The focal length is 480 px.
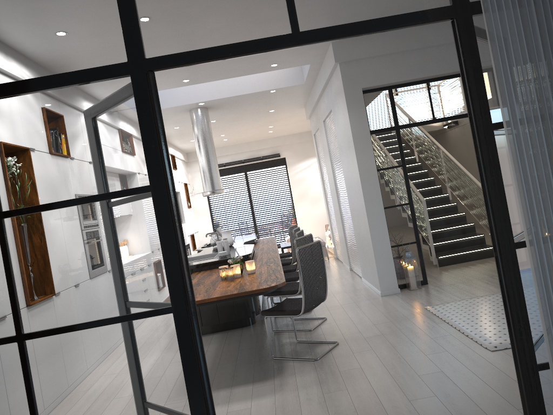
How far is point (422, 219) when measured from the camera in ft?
25.1

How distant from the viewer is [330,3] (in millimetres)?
2029

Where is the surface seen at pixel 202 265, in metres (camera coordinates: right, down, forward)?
(-0.89, 0.85, 5.76)

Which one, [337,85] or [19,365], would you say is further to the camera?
[337,85]

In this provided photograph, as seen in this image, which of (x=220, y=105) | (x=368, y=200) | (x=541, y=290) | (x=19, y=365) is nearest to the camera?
(x=541, y=290)

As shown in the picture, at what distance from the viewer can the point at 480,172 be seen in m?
2.04

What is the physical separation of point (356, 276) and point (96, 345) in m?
6.27

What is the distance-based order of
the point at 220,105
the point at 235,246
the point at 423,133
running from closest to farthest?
the point at 235,246
the point at 220,105
the point at 423,133

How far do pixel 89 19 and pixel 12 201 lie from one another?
2.72 feet

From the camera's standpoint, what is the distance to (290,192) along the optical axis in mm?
14791

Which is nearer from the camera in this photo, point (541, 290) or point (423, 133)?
point (541, 290)

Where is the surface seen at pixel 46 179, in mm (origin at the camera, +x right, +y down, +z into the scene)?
(-957, -66, 1994)

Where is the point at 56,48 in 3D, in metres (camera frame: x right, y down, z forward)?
(-0.92, -0.61, 2.00)

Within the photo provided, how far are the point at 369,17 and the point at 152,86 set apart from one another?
0.96 meters

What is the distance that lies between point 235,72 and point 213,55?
4.90 metres

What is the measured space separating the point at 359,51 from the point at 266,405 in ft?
14.7

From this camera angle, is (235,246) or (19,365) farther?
(235,246)

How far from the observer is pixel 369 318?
529 centimetres

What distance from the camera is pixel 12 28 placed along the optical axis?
78.7 inches

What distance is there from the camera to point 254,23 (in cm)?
202

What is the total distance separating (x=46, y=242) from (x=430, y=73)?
5488mm

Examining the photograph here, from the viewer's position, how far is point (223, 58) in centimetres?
201

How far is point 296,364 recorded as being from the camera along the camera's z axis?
14.0ft
